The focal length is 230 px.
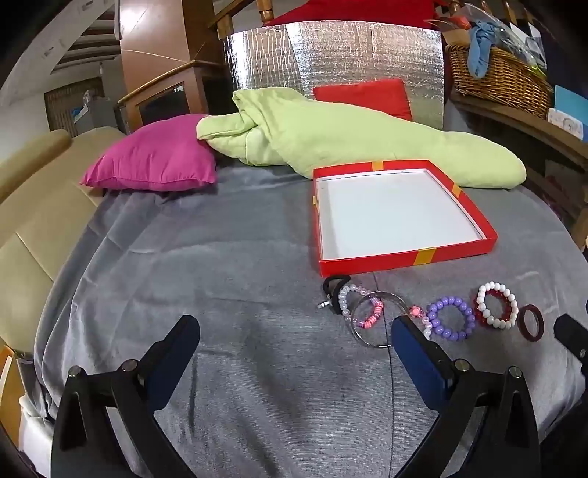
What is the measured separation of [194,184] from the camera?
1.619 feet

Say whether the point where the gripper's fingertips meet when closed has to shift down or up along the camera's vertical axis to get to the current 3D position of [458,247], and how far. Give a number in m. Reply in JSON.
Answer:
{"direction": "up", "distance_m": 0.041}

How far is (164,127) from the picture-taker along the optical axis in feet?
1.649

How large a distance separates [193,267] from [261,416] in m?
0.238

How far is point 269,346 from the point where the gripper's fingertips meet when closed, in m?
0.103

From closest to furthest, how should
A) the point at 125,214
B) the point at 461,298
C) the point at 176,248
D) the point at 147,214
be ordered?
the point at 461,298 → the point at 176,248 → the point at 125,214 → the point at 147,214

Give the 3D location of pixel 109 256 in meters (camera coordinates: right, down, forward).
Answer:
(-0.409, 0.009, 0.377)

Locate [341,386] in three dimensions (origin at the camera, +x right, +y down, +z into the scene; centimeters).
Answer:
(4.3, 11.9, 17.2)

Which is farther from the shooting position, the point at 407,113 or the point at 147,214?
the point at 407,113

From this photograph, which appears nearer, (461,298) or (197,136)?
(461,298)

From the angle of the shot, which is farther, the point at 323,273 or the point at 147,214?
the point at 147,214

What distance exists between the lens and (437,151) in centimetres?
39.7

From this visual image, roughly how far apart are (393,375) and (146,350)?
280mm

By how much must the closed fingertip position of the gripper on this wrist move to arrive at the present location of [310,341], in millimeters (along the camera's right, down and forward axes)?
(17, 53, 81)

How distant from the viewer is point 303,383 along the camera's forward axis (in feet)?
0.588

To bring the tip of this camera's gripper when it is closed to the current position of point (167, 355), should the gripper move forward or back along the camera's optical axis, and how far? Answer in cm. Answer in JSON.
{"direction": "back", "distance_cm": 6.1}

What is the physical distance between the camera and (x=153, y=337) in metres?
0.231

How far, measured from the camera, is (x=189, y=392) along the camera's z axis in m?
0.179

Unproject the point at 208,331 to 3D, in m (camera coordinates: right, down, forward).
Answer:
(-0.095, 0.090, 0.231)

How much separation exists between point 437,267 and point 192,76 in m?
1.002

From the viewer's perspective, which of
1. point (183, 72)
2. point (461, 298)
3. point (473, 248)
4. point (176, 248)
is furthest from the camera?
point (183, 72)

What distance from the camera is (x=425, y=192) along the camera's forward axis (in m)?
0.386

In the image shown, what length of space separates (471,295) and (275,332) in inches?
9.39

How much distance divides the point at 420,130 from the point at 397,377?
19.90 inches

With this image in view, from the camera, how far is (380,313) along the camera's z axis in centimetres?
21.8

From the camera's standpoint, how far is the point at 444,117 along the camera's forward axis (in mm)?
788

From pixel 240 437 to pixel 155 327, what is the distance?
178mm
